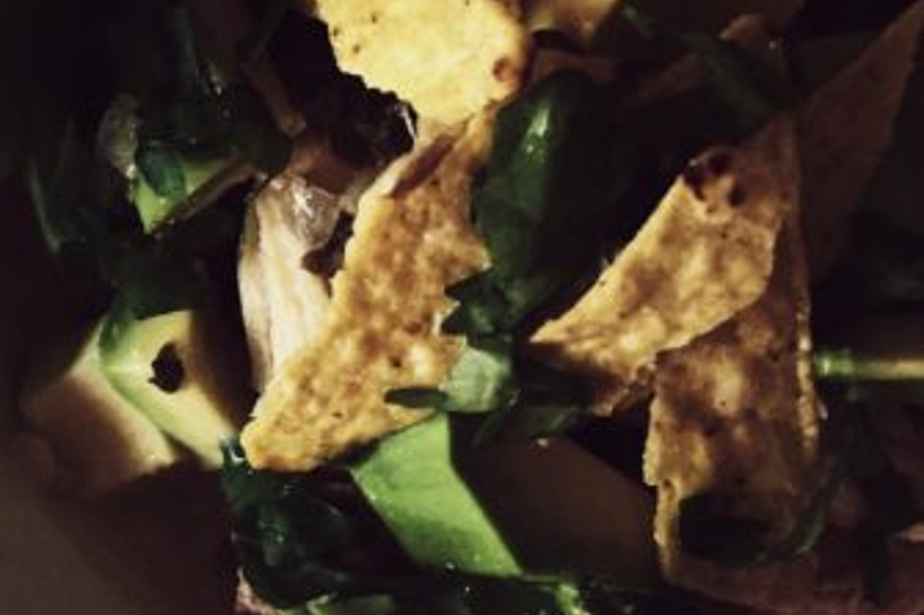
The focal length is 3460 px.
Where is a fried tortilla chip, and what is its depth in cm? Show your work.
Position in the image: (743, 437)
Edges: (724, 599), (790, 213)
Size in the image = √((790 - 724)² + (599 - 213)²) = 392 px
Real size ≈ 4.0 cm
Distance from the camera = focal length · real size / size in the image = 3460 · 4.0 / 392 = 35.3 cm
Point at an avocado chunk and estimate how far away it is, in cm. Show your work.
Position in the image: (508, 506)
Edges: (354, 467), (652, 539)
Size in the image = √((652 - 354)² + (539 - 467)²) = 307 px
Real size ≈ 3.2 cm
Distance from the camera = focal length · real size / size in the image = 3460 · 3.2 / 307 = 36.1 cm
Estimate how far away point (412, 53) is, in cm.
35.7
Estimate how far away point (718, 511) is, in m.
0.359
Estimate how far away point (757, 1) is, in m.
0.366
